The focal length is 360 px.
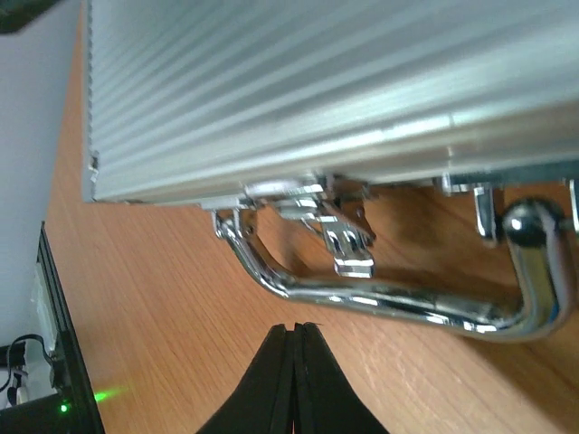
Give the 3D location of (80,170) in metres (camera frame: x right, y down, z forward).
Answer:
(-0.222, -0.049, 0.373)

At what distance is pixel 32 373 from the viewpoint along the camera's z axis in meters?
0.584

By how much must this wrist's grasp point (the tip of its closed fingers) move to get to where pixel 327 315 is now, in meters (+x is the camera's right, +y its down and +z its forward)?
(0.013, 0.003, 0.037)

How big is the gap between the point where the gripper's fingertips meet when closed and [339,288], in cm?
2.9

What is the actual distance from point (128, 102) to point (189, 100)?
3.9 centimetres

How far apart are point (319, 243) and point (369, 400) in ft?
0.185

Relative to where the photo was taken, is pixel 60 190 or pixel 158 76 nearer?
pixel 158 76

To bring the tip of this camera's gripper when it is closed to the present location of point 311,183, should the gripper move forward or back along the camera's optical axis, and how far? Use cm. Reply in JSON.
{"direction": "back", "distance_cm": 2.6}

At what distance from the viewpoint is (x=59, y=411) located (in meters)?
0.353

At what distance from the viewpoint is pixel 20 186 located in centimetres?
49.8

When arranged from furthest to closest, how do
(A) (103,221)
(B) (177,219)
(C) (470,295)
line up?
(A) (103,221) → (B) (177,219) → (C) (470,295)

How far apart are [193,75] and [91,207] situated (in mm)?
312

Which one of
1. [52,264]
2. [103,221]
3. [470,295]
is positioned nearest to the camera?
[470,295]

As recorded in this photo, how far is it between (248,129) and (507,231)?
53 millimetres

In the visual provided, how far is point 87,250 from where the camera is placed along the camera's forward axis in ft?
1.171

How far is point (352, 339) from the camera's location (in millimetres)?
124

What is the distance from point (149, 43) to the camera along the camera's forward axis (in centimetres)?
10.2

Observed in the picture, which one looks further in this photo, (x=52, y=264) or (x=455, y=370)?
(x=52, y=264)

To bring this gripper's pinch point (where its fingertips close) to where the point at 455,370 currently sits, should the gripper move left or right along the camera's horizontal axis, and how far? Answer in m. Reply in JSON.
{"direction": "right", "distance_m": 0.045}

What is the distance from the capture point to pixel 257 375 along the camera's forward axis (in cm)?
6.4

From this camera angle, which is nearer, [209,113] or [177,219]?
[209,113]

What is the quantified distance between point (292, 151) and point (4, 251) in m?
0.655

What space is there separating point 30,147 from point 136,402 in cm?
39.2

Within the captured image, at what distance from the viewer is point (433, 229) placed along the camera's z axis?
0.103 m

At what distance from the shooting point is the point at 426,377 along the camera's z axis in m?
0.105

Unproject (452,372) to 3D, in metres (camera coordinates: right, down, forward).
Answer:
(0.046, 0.044, 0.099)

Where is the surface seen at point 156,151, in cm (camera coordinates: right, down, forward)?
(-3.7, -1.8, 9.8)
